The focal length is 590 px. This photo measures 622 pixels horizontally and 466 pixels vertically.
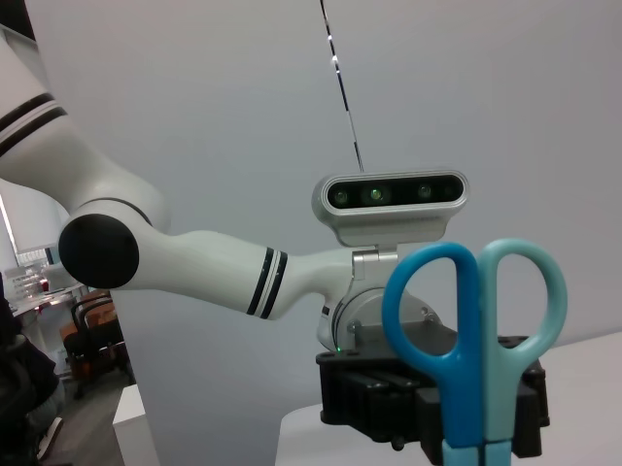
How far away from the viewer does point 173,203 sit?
838mm

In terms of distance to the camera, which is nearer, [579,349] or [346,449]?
[346,449]

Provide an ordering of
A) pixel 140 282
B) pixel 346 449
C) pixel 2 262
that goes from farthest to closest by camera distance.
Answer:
pixel 2 262 → pixel 346 449 → pixel 140 282

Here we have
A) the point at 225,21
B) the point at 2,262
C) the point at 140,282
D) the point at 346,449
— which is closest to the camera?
the point at 140,282

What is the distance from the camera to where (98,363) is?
13.510ft

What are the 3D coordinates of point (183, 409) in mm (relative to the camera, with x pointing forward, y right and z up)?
(868, -197, -257)

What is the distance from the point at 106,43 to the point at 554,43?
612 millimetres

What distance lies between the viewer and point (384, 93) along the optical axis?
2.691 feet

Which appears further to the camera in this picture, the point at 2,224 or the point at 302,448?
the point at 2,224

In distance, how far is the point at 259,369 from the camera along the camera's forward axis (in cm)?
85.9

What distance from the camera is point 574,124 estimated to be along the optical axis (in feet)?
2.685

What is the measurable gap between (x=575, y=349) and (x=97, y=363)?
3868mm

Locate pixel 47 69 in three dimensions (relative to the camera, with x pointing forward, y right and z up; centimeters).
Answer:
(81.9, -37.3, 22.8)

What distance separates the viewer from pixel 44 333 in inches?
163.07

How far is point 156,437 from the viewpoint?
2.870ft

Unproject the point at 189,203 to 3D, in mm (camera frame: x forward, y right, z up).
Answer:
(840, -184, 44)

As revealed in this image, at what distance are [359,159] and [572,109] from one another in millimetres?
300

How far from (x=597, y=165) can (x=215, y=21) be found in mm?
564

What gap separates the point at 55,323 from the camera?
417.4cm

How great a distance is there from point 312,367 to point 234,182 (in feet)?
0.955

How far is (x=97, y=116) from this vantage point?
82.6 centimetres

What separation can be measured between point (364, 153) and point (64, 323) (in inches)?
154.10

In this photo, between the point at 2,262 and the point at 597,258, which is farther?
the point at 2,262
